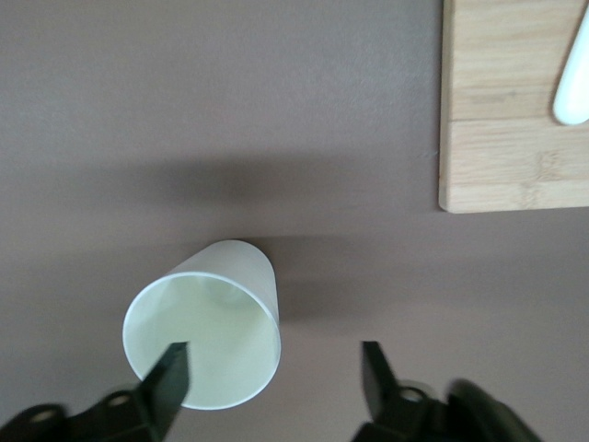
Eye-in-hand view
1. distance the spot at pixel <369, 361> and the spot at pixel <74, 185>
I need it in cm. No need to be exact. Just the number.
21
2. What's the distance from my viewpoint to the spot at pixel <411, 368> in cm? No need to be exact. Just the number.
26
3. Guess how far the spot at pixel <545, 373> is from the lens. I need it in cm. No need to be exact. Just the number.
26
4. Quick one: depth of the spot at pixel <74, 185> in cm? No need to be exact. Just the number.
23
